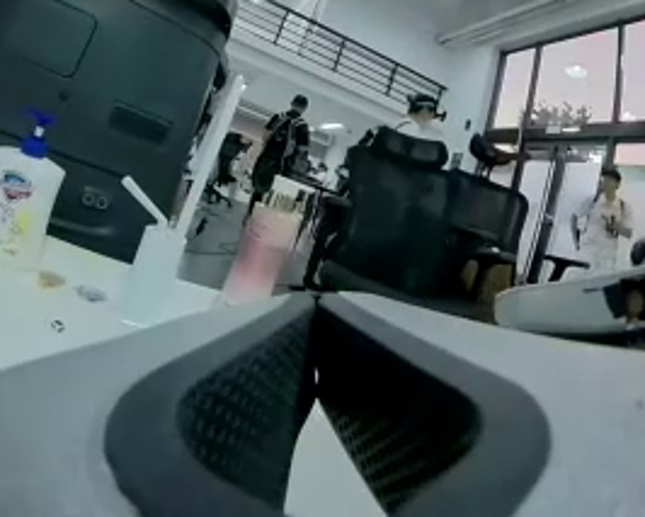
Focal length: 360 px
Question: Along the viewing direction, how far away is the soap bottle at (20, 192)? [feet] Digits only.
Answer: 1.2

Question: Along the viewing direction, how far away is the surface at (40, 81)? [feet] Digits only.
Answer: 1.6

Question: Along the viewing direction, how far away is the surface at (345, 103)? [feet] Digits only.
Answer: 19.4

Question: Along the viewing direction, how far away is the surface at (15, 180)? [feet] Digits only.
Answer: 1.2

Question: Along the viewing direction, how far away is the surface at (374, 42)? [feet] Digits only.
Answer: 19.4

